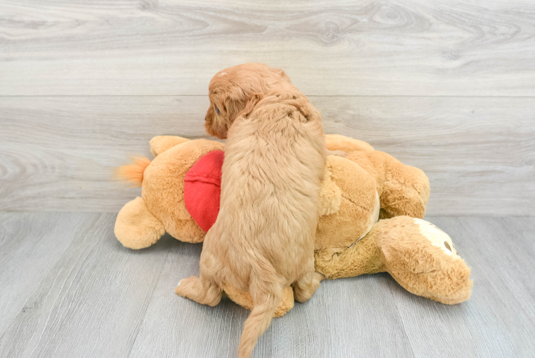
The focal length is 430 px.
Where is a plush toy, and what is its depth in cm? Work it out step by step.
Pixel: (339, 222)
Edges: (120, 175), (453, 246)
Apparent size = √((453 − 120)² + (246 − 175)²) = 340 px
Physical size ≈ 42.0 cm
Depth = focal length × physical size ÷ apparent size = 430 × 42.0 ÷ 340 = 53.1 cm
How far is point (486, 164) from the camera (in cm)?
64.8
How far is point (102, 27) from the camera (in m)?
0.58
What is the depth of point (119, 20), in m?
0.58
